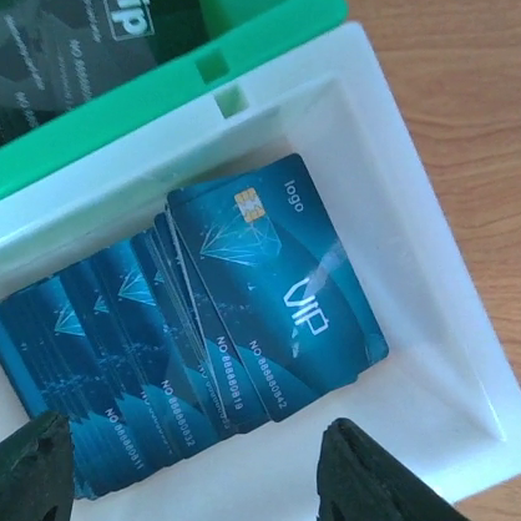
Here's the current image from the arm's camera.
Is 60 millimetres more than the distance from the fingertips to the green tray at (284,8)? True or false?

False

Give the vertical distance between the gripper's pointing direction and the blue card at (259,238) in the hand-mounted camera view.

Looks like 2 millimetres up.

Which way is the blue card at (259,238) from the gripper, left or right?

Right.

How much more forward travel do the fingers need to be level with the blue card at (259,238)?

89 millimetres more.

